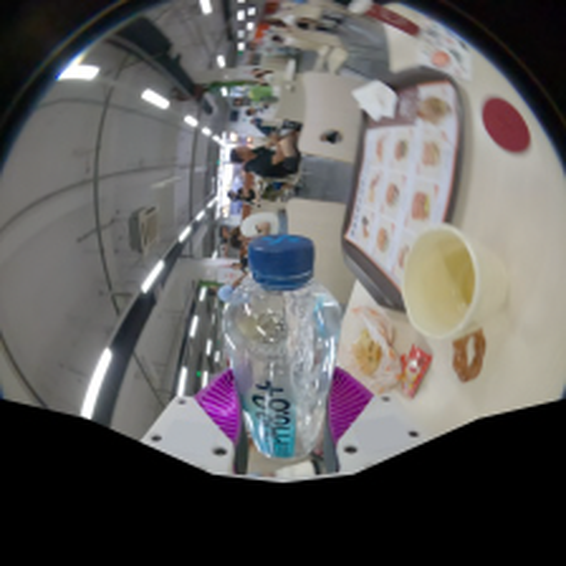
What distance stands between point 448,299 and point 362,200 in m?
0.314

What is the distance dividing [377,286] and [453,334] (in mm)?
226

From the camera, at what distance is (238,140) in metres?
6.258

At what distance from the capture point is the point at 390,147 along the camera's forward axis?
1.011 ft

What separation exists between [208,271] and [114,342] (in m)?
4.676

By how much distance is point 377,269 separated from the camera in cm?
38.0

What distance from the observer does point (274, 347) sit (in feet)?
0.265

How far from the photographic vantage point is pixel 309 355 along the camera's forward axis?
0.275 feet

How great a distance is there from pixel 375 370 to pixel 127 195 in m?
4.547

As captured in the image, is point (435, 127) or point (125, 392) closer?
point (435, 127)

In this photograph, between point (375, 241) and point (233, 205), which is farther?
point (233, 205)

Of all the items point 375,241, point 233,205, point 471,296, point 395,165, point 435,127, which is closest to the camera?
point 471,296

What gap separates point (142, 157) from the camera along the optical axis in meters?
3.306

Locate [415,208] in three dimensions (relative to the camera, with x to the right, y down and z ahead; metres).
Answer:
(0.194, -0.109, 0.272)

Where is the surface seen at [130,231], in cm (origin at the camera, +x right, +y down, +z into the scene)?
(-281.3, -92.2, 321.9)

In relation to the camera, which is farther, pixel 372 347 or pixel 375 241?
pixel 375 241

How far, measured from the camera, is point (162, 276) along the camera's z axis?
14.287 feet

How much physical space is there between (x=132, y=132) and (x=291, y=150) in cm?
333.2

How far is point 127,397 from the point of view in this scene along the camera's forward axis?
2.669 metres

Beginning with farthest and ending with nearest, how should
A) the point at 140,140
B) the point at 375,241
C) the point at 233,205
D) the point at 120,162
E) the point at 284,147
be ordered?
the point at 233,205 → the point at 140,140 → the point at 120,162 → the point at 284,147 → the point at 375,241

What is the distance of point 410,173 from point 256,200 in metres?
4.066

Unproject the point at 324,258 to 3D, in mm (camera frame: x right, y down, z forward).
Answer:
(129, -73, 696)

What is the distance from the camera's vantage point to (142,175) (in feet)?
11.475
